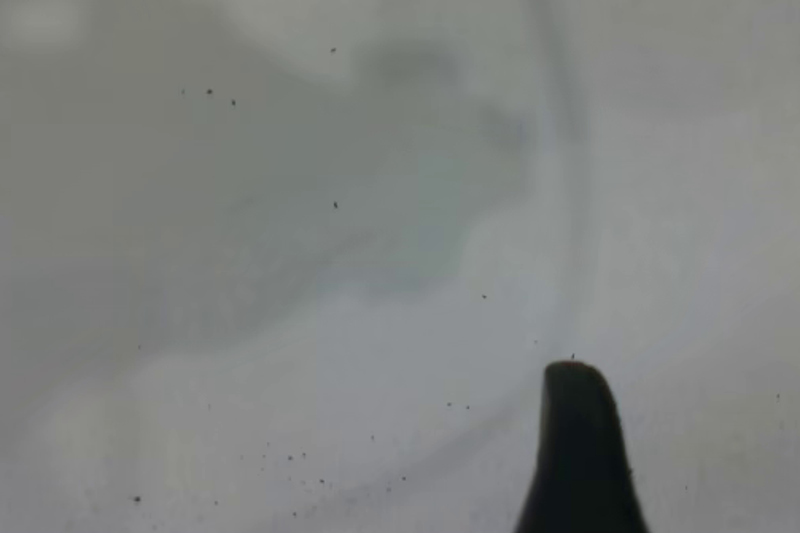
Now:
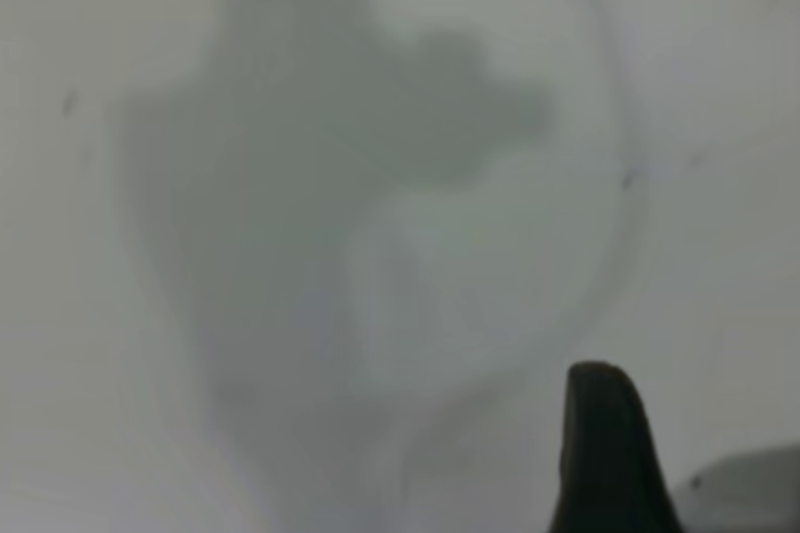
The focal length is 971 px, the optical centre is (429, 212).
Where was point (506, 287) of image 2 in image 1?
out of view
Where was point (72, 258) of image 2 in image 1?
out of view
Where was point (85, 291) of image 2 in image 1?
out of view
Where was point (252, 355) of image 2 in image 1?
out of view
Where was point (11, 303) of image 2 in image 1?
out of view
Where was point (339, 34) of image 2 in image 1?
[13, 500]
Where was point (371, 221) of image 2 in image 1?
out of view
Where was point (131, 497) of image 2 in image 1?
out of view
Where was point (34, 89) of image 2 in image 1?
out of view
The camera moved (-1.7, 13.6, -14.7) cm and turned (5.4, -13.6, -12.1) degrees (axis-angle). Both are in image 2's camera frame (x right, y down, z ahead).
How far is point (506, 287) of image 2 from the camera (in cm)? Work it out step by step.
In image 1: out of view, so can't triangulate
Depth ~ 40.1 cm
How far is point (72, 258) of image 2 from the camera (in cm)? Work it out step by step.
In image 1: out of view, so can't triangulate
Depth ~ 38.6 cm
